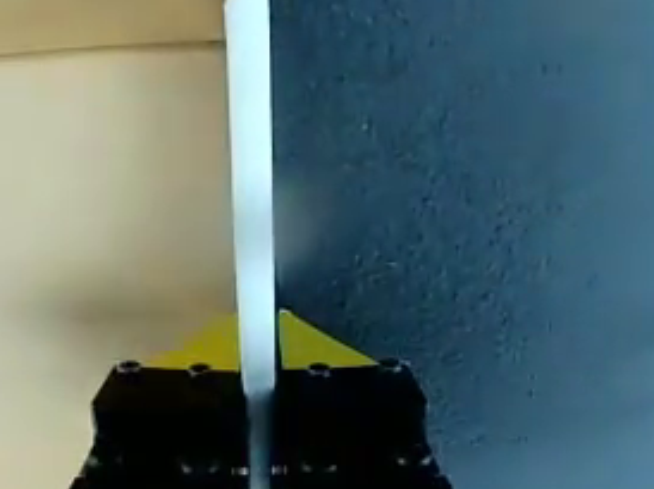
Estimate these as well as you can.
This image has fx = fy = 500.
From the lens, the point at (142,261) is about 0.100 metres away.
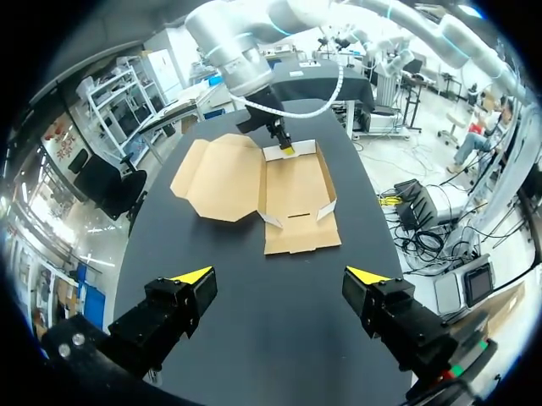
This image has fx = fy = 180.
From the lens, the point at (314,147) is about 0.451 metres away.
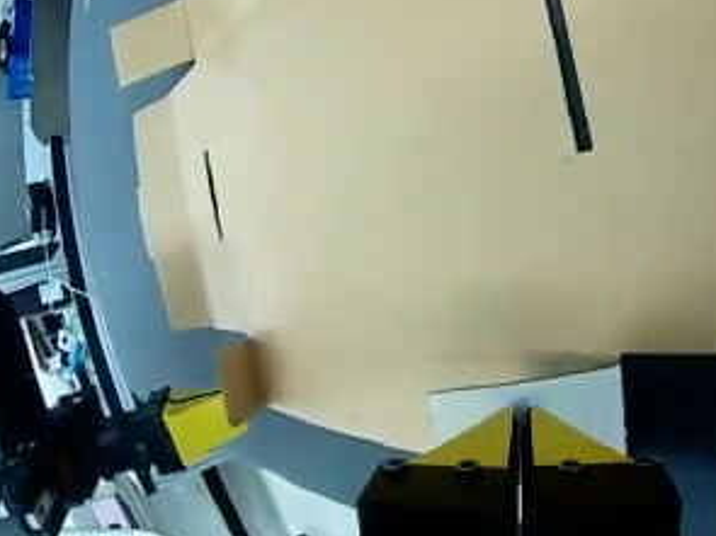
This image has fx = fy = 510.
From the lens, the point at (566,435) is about 0.087 metres away.
